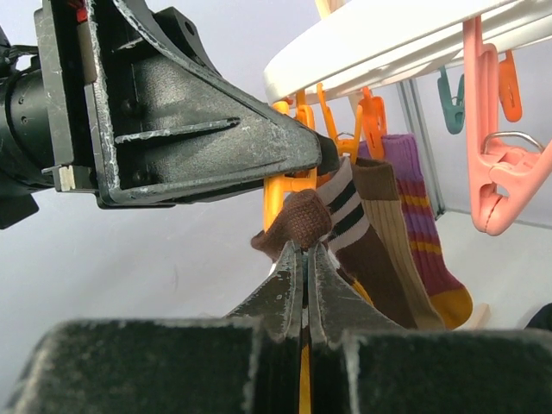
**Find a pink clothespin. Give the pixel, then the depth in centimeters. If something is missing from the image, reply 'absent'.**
(502, 164), 10.5 centimetres

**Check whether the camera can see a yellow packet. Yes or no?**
no

